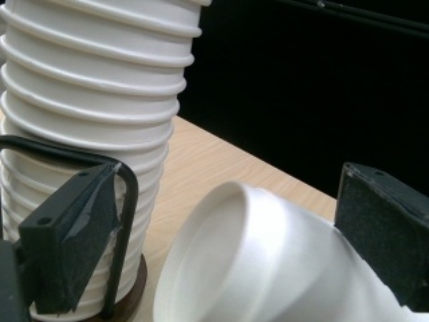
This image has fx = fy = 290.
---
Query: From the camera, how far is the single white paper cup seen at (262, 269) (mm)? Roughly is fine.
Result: Along the camera's viewing axis, the single white paper cup seen at (262, 269) is 80 mm out.
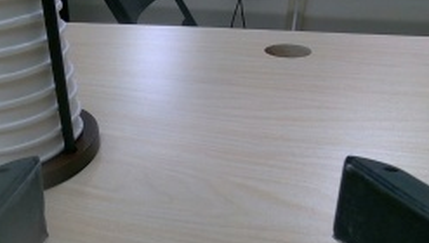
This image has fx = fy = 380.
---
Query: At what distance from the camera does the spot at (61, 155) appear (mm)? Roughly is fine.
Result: From the lens, the spot at (61, 155) is about 219 mm away.
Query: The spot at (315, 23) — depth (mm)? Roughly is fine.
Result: The spot at (315, 23) appears at a camera distance of 1590 mm.
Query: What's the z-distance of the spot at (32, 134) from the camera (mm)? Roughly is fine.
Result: The distance from the camera to the spot at (32, 134) comes out to 201 mm.
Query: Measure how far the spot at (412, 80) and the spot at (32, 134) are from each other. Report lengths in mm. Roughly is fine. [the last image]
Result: The distance from the spot at (412, 80) to the spot at (32, 134) is 318 mm.
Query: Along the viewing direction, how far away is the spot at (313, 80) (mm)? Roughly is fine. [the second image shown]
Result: The spot at (313, 80) has a depth from the camera of 360 mm.
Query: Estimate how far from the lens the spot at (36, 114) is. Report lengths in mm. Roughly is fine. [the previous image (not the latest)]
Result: Along the camera's viewing axis, the spot at (36, 114) is 117 mm out.
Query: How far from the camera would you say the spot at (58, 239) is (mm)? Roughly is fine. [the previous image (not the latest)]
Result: The camera is separated from the spot at (58, 239) by 61 mm.
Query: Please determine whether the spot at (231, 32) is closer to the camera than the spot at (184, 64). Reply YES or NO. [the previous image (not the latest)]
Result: NO.
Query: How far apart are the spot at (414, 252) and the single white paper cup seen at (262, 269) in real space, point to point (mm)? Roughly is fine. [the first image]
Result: The estimated distance from the single white paper cup seen at (262, 269) to the spot at (414, 252) is 36 mm.
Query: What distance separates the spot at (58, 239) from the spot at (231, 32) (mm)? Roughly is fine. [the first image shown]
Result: The spot at (58, 239) and the spot at (231, 32) sit about 1298 mm from each other.
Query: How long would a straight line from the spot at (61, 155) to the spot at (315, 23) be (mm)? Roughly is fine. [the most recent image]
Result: The actual distance between the spot at (61, 155) and the spot at (315, 23) is close to 1506 mm.
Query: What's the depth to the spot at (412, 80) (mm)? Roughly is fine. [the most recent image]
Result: The range from the camera to the spot at (412, 80) is 359 mm.
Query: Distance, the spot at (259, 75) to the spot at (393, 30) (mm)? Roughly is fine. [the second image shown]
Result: The vector from the spot at (259, 75) to the spot at (393, 30) has a length of 1355 mm.
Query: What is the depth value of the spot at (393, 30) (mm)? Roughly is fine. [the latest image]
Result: The spot at (393, 30) sits 1545 mm from the camera.
